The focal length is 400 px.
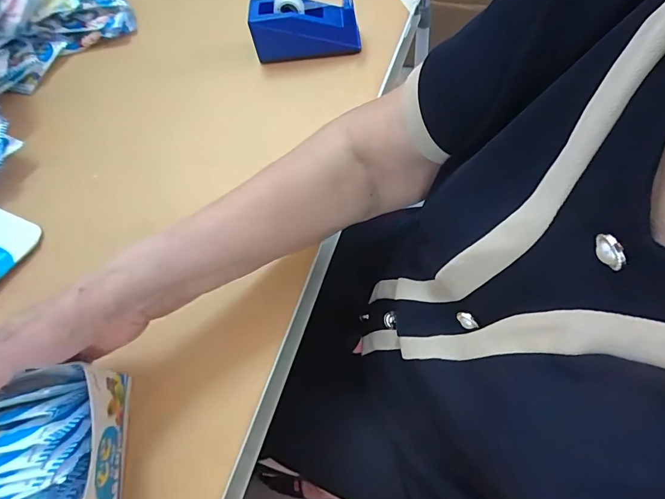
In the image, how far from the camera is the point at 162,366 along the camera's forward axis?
0.409 m

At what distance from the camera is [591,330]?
0.617 ft

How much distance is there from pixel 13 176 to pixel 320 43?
424 millimetres

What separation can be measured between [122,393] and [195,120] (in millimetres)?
365

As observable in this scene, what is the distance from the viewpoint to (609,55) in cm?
16.6

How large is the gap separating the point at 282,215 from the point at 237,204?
3.7cm

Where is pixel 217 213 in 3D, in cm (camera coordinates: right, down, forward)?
(-9.1, -3.1, 33.3)

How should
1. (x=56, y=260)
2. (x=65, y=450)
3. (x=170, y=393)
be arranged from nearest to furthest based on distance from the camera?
(x=65, y=450) → (x=170, y=393) → (x=56, y=260)

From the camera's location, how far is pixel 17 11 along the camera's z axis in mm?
584

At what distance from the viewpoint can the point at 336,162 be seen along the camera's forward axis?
0.329m

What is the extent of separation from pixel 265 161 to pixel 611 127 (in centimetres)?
48.6

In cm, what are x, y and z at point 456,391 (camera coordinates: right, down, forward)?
(8.9, 10.0, 29.0)

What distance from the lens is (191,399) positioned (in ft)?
1.306

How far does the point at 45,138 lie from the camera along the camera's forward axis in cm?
56.7

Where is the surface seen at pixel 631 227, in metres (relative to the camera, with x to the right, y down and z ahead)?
(0.129, -0.010, 0.160)

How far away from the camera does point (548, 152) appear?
0.198 metres

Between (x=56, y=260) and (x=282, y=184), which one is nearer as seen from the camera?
(x=282, y=184)

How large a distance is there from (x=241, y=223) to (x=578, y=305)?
24.5 cm

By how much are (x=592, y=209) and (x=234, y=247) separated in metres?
0.258

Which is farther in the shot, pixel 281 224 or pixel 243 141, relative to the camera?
pixel 243 141

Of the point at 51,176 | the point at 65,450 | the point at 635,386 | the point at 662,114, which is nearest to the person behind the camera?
the point at 662,114

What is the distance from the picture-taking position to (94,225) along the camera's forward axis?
49.5 centimetres

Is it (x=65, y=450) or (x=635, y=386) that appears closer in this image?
(x=635, y=386)
